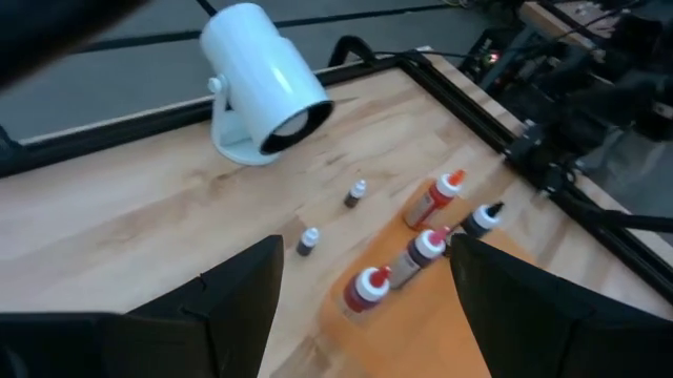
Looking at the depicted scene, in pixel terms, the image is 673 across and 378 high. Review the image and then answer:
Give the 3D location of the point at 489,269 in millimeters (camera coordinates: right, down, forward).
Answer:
(37, 19, 83)

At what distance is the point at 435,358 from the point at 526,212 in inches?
14.49

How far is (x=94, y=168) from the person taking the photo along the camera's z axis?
0.388m

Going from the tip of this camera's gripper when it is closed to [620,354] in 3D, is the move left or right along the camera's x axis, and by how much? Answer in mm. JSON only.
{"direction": "right", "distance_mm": 31}

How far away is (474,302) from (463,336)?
0.387m

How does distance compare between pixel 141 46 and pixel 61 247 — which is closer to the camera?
pixel 61 247

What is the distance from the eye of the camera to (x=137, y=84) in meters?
1.658

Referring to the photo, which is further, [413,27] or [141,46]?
[413,27]

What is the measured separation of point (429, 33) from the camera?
3.161 metres

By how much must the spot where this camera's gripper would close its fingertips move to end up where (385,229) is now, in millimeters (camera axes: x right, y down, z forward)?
(56, 33, 378)

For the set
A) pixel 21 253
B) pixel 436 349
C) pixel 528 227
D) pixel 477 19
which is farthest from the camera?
pixel 477 19

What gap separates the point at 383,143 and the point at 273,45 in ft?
0.934

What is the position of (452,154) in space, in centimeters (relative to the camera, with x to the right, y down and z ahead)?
(22.2, -7.4, 66.5)

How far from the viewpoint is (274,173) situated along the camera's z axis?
477mm

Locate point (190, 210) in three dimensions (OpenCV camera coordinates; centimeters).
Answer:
(-17.4, 2.1, 39.9)

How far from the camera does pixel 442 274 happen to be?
1.551 ft

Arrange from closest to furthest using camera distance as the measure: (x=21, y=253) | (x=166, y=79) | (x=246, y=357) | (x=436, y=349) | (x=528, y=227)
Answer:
(x=246, y=357) → (x=21, y=253) → (x=436, y=349) → (x=528, y=227) → (x=166, y=79)

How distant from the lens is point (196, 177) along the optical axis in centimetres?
42.9

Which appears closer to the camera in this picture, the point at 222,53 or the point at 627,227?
the point at 222,53

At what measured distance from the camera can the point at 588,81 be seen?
44.4 centimetres

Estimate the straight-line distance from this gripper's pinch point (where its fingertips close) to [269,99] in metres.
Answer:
0.296

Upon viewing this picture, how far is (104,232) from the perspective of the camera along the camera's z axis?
0.351 metres

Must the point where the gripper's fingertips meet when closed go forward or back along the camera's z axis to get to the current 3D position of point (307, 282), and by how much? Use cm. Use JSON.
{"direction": "forward", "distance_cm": 28.7}

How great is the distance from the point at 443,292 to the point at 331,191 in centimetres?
20.6

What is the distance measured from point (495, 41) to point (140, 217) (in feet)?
9.775

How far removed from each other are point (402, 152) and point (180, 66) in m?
1.689

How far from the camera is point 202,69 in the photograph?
74.12 inches
